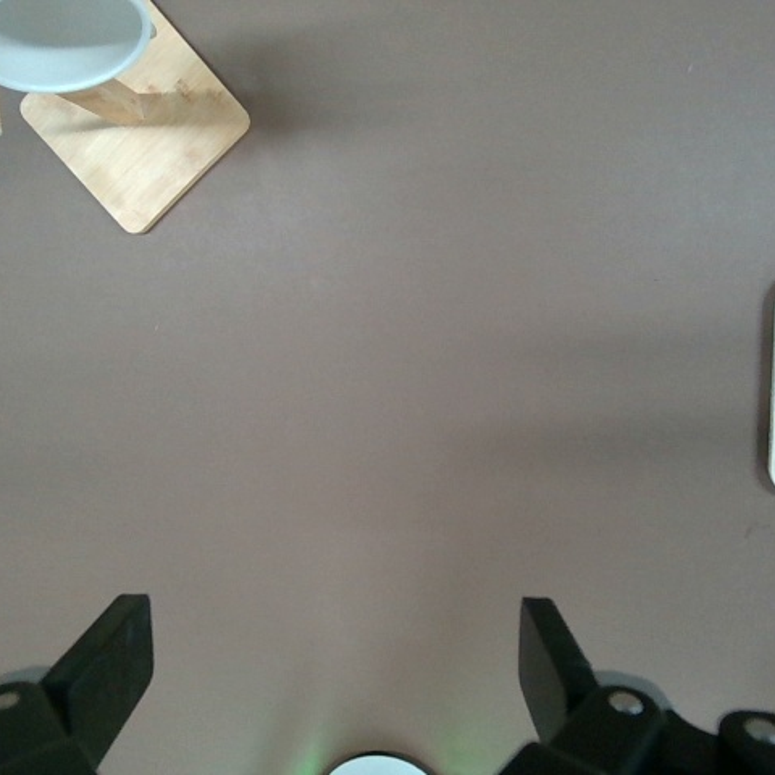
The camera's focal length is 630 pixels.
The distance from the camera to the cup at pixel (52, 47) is 0.328 meters.
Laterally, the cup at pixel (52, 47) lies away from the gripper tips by 0.160 meters to the left.
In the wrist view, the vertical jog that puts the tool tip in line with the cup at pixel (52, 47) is 0.230 meters up.
